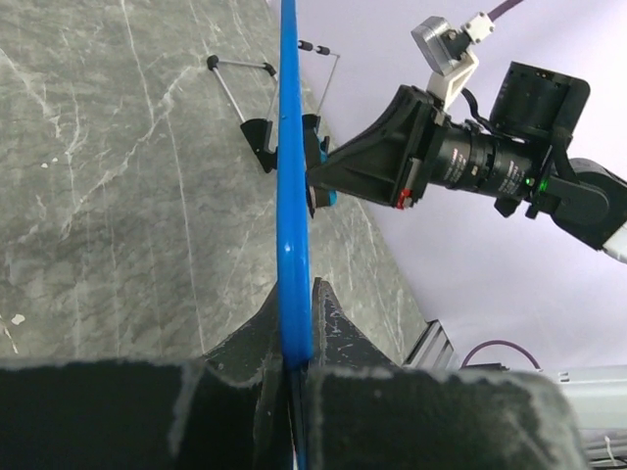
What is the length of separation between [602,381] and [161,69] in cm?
58.4

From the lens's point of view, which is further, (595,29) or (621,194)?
(595,29)

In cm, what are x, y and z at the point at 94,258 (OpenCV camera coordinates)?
(-16.8, 1.8, 33.0)

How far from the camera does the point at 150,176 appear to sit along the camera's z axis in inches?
16.00

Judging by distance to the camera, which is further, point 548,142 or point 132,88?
point 132,88

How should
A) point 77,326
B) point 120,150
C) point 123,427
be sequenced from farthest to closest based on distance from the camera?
point 120,150
point 77,326
point 123,427

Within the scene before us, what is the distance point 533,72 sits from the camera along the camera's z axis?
347 millimetres

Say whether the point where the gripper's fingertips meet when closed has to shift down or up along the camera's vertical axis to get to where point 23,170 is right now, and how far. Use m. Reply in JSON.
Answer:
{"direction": "up", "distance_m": 0.065}

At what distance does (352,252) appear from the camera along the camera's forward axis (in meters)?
0.657

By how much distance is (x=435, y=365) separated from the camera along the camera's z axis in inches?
28.36

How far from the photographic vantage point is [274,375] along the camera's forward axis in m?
0.071

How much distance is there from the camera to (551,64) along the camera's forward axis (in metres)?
0.631

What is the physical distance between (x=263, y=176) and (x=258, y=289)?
0.536 ft

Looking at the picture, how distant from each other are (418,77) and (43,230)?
63.1 centimetres

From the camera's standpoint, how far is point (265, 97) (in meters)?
0.644

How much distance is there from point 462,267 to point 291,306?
2.434 ft

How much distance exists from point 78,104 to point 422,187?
0.310m

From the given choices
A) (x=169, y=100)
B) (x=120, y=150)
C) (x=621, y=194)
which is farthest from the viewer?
(x=169, y=100)

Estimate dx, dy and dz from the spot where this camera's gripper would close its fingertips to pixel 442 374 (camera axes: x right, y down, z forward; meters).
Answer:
(0.011, -0.007, -0.116)

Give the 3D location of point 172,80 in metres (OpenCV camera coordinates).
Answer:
(-0.161, -0.177, 0.490)

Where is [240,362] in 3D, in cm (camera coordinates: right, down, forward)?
(-1.3, 2.3, 7.6)

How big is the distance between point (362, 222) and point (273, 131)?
0.226 m

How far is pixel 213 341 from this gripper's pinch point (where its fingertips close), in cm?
26.4

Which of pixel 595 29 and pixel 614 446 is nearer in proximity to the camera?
pixel 595 29

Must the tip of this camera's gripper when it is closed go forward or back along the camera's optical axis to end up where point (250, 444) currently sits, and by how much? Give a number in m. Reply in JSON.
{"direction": "back", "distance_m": 0.094}

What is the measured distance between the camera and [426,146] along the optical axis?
35.7cm

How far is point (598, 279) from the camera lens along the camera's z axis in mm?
661
